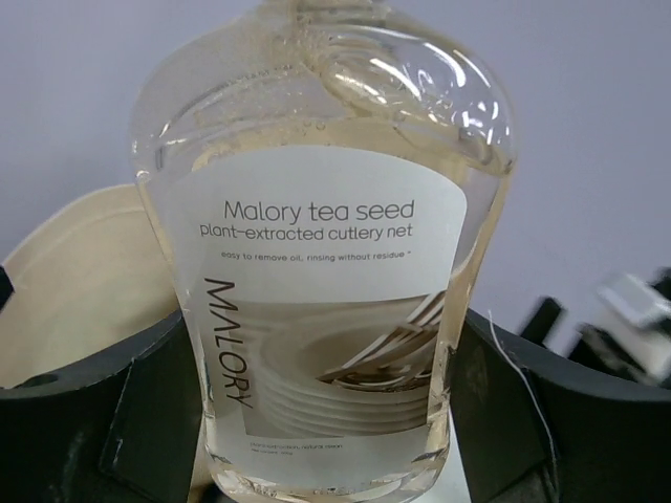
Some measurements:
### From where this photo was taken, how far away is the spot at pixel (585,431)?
Approximately 6.2 cm.

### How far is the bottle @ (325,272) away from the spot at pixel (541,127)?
Approximately 57.3 cm.

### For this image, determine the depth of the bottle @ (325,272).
Approximately 9.3 cm.

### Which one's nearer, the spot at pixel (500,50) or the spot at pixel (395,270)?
The spot at pixel (395,270).

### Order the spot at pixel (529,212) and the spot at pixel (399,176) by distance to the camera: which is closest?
The spot at pixel (399,176).

